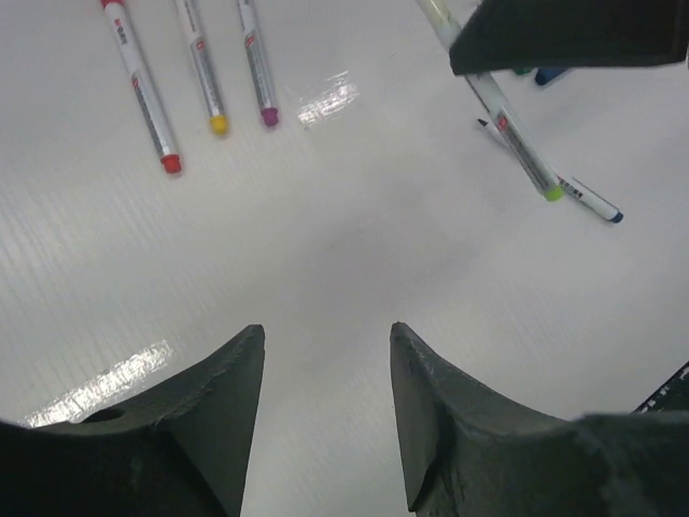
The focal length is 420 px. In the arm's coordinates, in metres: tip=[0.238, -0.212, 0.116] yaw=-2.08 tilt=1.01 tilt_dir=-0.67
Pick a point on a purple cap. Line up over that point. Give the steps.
Purple cap: pixel (269, 113)
Where the gripper would land: (291, 331)
Error right in the picture ~ -0.017 m
Error up in the picture ~ 0.129 m
Picture right, in the arm's axes = (cos(yaw), sin(yaw)) = (cos(-2.08), sin(-2.08)) = (-0.487, -0.873)
Picture up, in the arm's axes = (-sin(yaw), cos(yaw)) = (0.873, -0.487)
Move = error right * picture right + error up * picture up = -0.017 * (-0.487, -0.873) + 0.129 * (0.873, -0.487) = (0.121, -0.048) m
New position = tip + move = (0.238, -0.212) + (0.121, -0.048) = (0.359, -0.260) m
Distance to move = sqrt(0.121**2 + (-0.048)**2) = 0.130 m
Lined up already (within 0.02 m)? 0.130 >= 0.02, so no
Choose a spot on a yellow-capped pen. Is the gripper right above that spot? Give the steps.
Yellow-capped pen: pixel (190, 21)
Where the gripper would land: (291, 331)
Error right in the picture ~ -0.065 m
Error up in the picture ~ 0.179 m
Picture right, in the arm's axes = (cos(yaw), sin(yaw)) = (cos(-2.08), sin(-2.08)) = (-0.487, -0.873)
Picture up, in the arm's axes = (-sin(yaw), cos(yaw)) = (0.873, -0.487)
Move = error right * picture right + error up * picture up = -0.065 * (-0.487, -0.873) + 0.179 * (0.873, -0.487) = (0.188, -0.030) m
New position = tip + move = (0.238, -0.212) + (0.188, -0.030) = (0.426, -0.242) m
Distance to move = sqrt(0.188**2 + (-0.030)**2) = 0.190 m
Lined up (within 0.02 m)? 0.190 >= 0.02, so no
